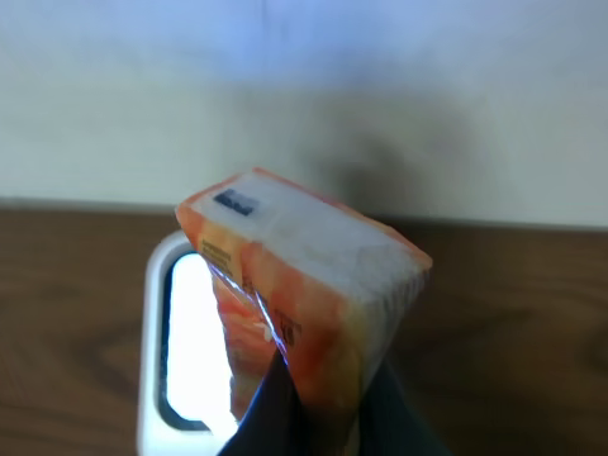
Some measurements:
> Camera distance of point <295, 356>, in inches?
Around 2.7 in.
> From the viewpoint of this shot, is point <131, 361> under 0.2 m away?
No.
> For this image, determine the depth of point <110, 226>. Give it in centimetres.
Around 30.3 cm.
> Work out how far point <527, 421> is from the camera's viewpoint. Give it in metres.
Around 0.249 m.
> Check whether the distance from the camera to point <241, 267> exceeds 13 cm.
No.
